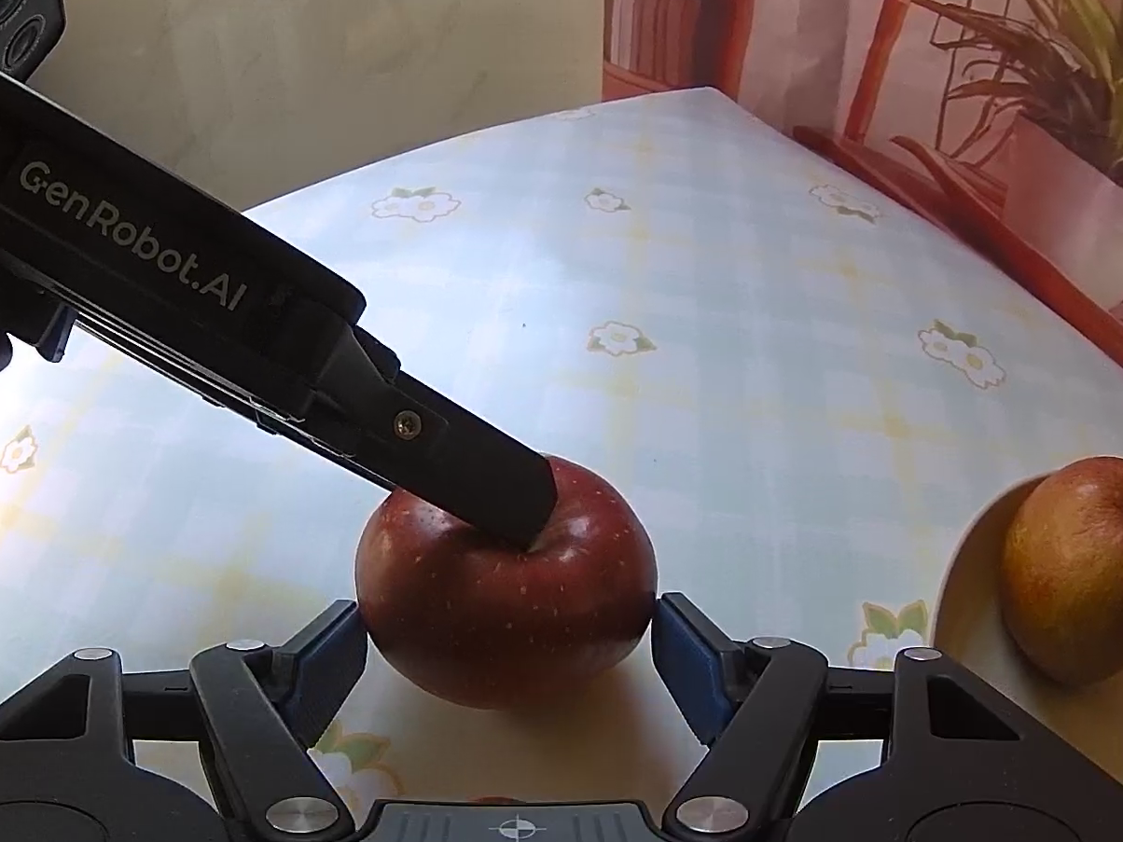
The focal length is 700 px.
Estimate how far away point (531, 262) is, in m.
0.31
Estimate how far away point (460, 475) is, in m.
0.12
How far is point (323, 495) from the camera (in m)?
0.22
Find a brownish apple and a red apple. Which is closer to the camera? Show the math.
Brownish apple: at (1088, 576), depth ≈ 13.7 cm
Red apple: at (486, 622), depth ≈ 11.7 cm
Comparison: 11.7 < 13.7
Closer: red apple
